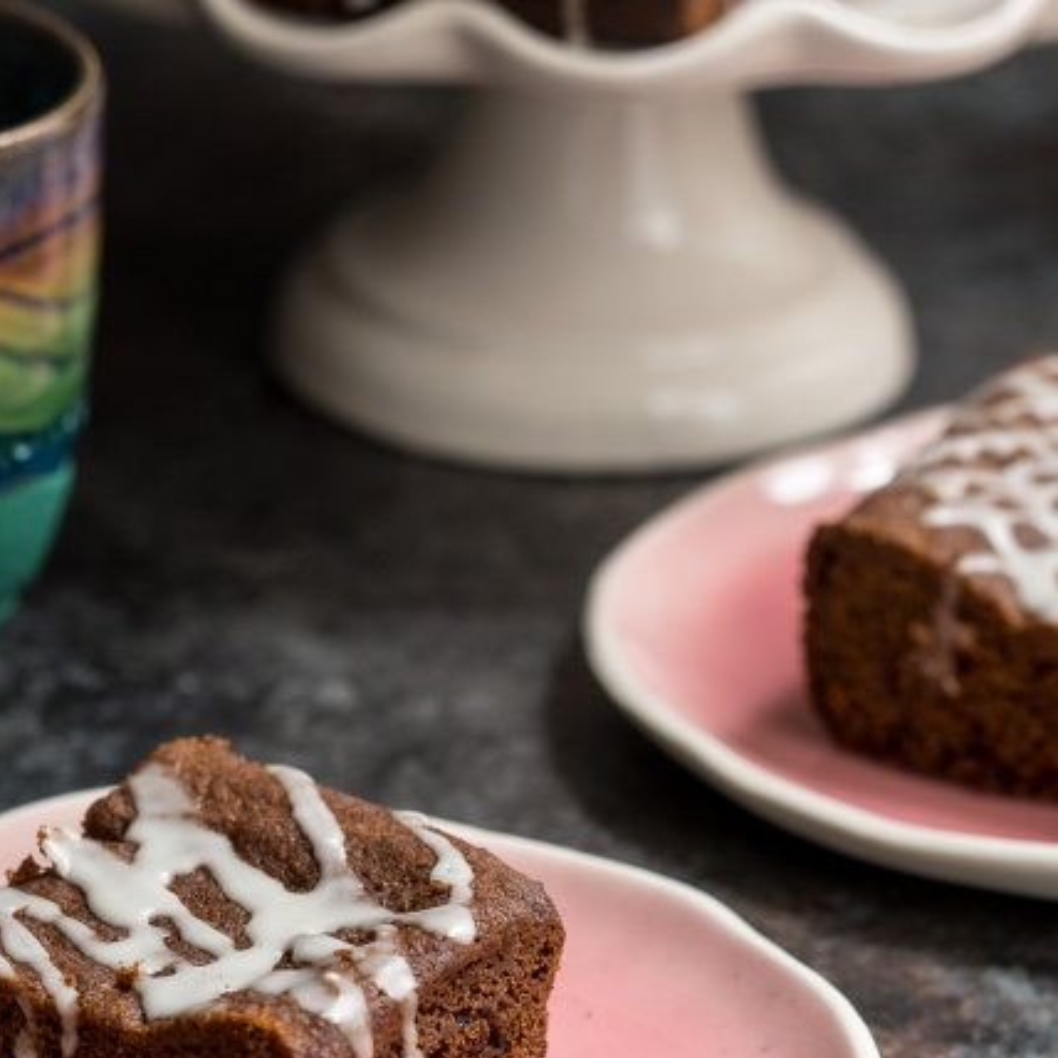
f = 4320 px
<question>Tell me how long the cake stand base at column 592, row 295 is, end to end.
A: 2.3 inches B: 4.6 inches</question>
<answer>B: 4.6 inches</answer>
<question>Range to the cake stand base at column 592, row 295?
A: 50.7 inches B: 80.8 inches C: 31.9 inches D: 20.0 inches</question>
<answer>C: 31.9 inches</answer>
